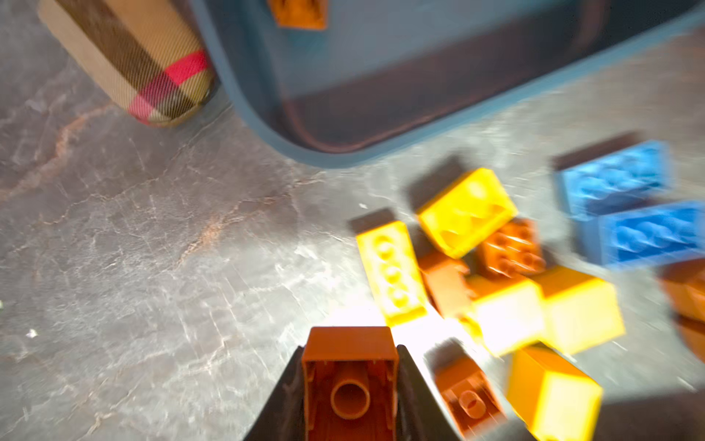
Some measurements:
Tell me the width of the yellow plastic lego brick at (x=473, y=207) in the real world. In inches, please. About 2.1 inches
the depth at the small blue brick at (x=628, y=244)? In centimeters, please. About 15.9 centimeters
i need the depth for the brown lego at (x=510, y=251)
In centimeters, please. About 15.9 centimeters
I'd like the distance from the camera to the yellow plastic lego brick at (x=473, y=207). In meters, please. About 0.155 meters
